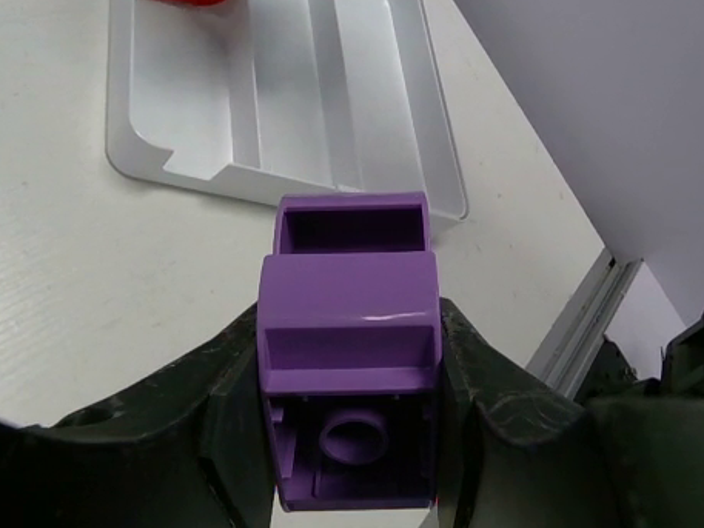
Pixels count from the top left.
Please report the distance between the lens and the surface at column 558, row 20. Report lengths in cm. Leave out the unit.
68.0
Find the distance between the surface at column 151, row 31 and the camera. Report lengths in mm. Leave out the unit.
390
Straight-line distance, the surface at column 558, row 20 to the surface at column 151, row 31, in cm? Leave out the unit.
48.9
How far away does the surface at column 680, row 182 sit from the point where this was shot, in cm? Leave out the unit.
68.0
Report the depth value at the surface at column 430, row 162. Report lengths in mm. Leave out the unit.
512
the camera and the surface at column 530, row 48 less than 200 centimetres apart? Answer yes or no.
Yes.
